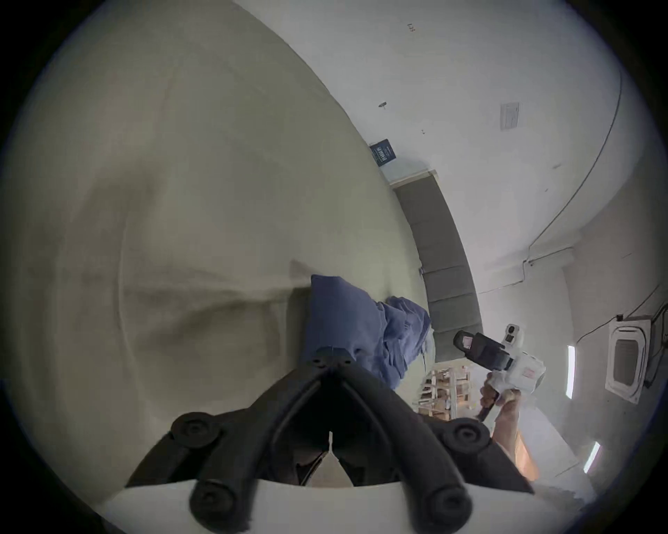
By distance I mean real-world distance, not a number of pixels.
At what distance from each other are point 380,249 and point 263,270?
366 millimetres

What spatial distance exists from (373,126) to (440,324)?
3.566ft

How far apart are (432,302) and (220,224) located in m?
1.026

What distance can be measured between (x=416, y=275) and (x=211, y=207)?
2.828 ft

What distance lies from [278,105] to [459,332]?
468 mm

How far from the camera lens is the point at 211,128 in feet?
0.358

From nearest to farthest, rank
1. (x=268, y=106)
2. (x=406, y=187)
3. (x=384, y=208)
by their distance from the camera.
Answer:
1. (x=268, y=106)
2. (x=384, y=208)
3. (x=406, y=187)

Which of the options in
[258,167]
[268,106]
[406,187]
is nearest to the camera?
[258,167]

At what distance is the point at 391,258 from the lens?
543 millimetres

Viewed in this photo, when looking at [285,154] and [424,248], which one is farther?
[424,248]

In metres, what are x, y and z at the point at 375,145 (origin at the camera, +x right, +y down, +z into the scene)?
(0.238, -0.704, 0.980)

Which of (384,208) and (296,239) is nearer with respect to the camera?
(296,239)

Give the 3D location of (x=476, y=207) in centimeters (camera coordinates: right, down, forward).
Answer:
(145.1, -61.6, 162.7)

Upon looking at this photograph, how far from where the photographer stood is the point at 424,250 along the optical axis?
1021 mm

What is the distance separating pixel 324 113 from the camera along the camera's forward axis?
406mm

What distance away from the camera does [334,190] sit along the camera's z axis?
0.298 m

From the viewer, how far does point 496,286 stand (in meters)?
4.036

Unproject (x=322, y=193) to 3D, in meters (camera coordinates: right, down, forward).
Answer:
(-0.017, -0.102, 0.256)

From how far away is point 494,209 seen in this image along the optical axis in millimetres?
1665

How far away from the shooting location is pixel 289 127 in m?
0.222

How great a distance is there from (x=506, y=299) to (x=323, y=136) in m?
5.784

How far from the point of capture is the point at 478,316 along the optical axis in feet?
2.639

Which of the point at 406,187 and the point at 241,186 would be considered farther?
the point at 406,187
